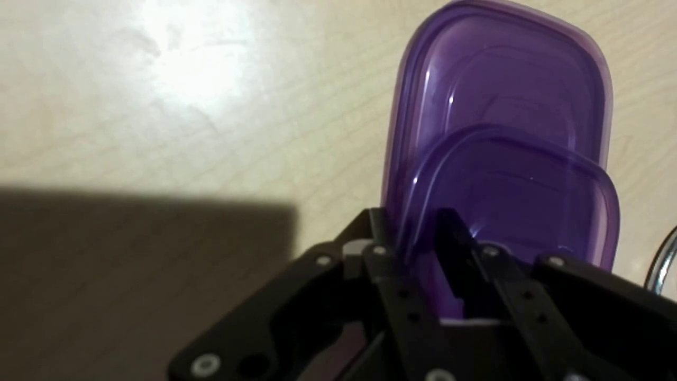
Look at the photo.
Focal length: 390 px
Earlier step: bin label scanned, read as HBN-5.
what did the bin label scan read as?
The bin label read as HBN-5.
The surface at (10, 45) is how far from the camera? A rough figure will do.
about 11 cm
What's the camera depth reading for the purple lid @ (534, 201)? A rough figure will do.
about 20 cm
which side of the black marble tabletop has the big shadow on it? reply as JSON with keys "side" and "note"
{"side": "lower left", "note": "the tabletop is light wood-grain, not black marble"}
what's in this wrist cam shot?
A black gripper is over two overlapping translucent purple lid-like plastic pieces on a light wood-grain surface, with part of a shiny metal curved object at the right edge.
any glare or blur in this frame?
Bright glare upper left, slightly soft focus
